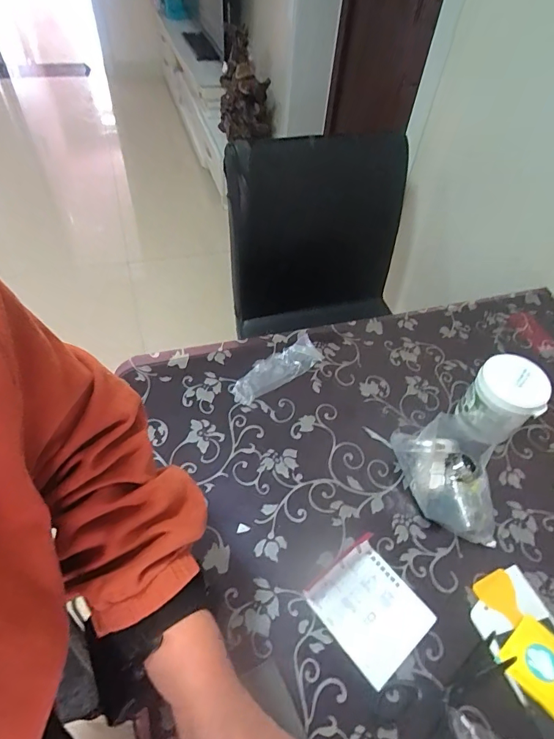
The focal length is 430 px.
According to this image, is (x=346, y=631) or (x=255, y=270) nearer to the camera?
(x=346, y=631)

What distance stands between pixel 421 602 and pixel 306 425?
0.25 m

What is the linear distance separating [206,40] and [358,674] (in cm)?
263.8

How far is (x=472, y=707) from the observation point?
16.05 inches

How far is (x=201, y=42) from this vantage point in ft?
7.21

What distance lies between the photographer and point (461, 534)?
0.50 metres

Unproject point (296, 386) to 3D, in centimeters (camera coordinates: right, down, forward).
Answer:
(2.9, 2.5, 63.3)

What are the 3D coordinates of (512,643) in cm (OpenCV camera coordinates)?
(24.4, 28.4, 44.4)

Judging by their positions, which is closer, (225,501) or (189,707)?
(189,707)

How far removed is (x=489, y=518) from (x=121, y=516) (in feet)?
1.32

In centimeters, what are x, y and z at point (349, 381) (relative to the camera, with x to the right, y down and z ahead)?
(11.1, 1.8, 65.3)

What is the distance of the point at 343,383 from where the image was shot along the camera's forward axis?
2.138ft

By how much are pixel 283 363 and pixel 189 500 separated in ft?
1.17

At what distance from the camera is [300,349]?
2.198ft

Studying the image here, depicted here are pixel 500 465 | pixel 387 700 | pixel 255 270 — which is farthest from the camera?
pixel 255 270

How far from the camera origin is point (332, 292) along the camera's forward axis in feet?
3.86

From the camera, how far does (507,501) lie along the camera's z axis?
1.793 feet

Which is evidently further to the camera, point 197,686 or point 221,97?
point 221,97

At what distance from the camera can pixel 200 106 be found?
2.14 m

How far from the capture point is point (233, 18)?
1.80m

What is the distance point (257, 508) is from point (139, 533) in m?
0.24

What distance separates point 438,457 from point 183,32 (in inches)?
107.64

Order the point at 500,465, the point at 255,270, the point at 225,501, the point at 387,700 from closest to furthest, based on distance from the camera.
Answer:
the point at 387,700, the point at 225,501, the point at 500,465, the point at 255,270
